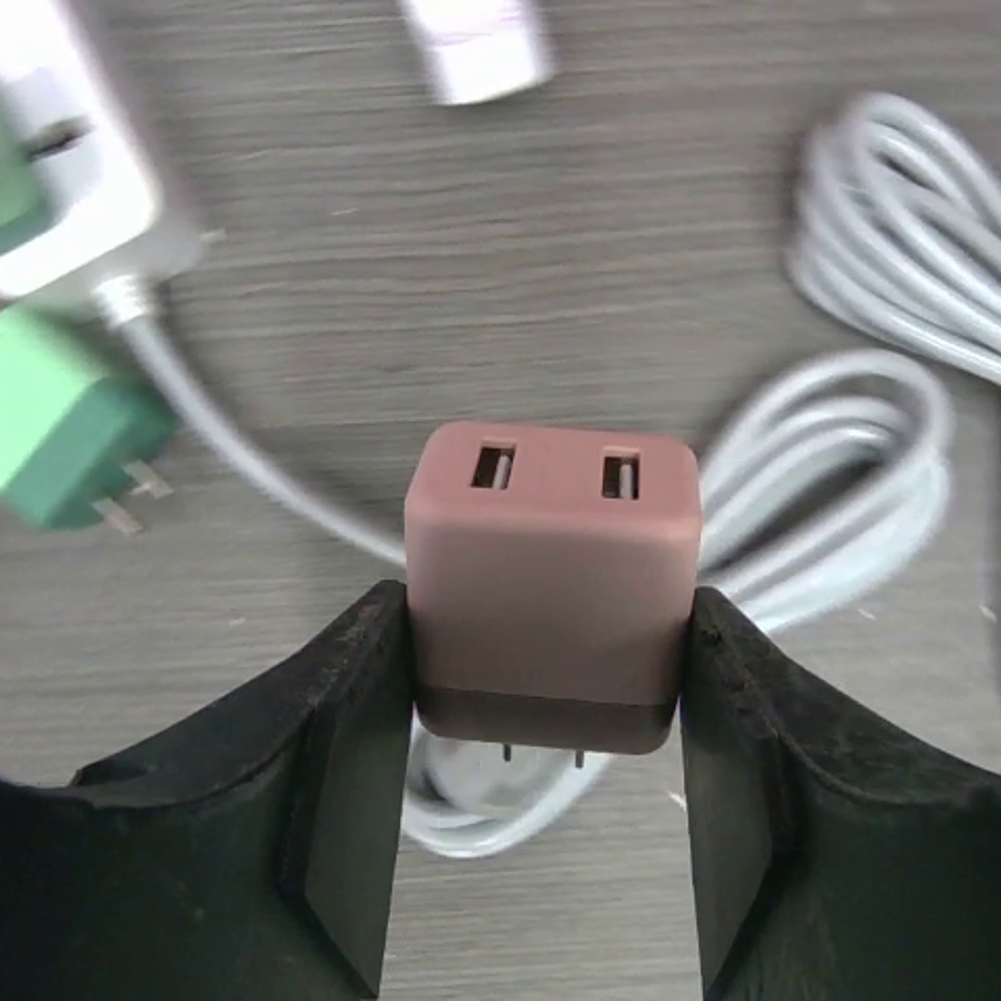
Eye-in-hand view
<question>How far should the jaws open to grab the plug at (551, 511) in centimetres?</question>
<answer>3.9 cm</answer>
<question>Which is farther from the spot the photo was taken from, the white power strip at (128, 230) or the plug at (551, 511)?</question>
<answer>the white power strip</answer>
